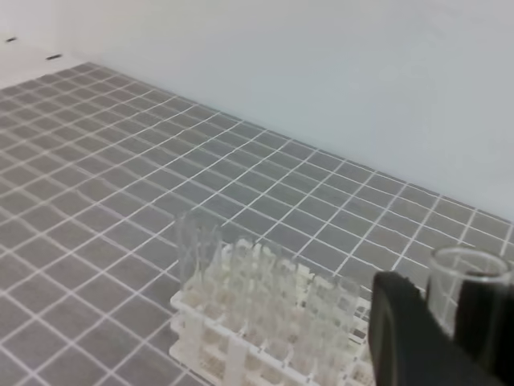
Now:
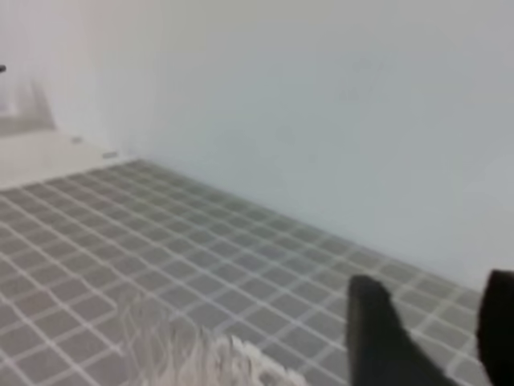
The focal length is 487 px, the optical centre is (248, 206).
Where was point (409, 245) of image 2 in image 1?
[362, 149]
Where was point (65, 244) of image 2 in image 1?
[48, 158]
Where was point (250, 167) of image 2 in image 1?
[213, 75]
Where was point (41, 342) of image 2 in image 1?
[62, 252]
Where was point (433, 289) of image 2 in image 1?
[382, 186]
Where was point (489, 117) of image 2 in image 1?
[441, 38]
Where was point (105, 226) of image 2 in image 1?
[80, 138]
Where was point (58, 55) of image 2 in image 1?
out of view
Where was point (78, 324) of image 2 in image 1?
[92, 235]
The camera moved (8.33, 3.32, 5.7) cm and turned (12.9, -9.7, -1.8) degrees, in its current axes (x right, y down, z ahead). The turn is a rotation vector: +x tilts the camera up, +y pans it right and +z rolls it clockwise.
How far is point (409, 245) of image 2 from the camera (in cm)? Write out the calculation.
Match in image 1: (362, 149)
Lens distortion: small
With the camera's turn undone = (362, 149) rotated by (-12.9, 9.7, 1.8) degrees = (454, 264)
Shift in x = 454 - 409 = 45 px
Pixels from centre = 454 - 248 = 206 px
Depth = (focal length * move right - pixels from centre * move ahead) / shift = (487 * 8.33 - 206 * 5.7) / 45 = (4056.71 - 1174.2) / 45 = 2882.51 / 45 = 64.1 cm
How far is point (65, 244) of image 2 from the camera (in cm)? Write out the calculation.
Match in image 1: (48, 158)
Lens distortion: small
With the camera's turn undone = (48, 158) rotated by (-12.9, 9.7, 1.8) degrees = (139, 263)
Shift in x = 139 - 65 = 74 px
Pixels from centre = 139 - 248 = -109 px
Depth = (focal length * move right - pixels from centre * move ahead) / shift = (487 * 8.33 - (-109) * 5.7) / 74 = (4056.71 - (-621.3)) / 74 = 4678.01 / 74 = 63.2 cm
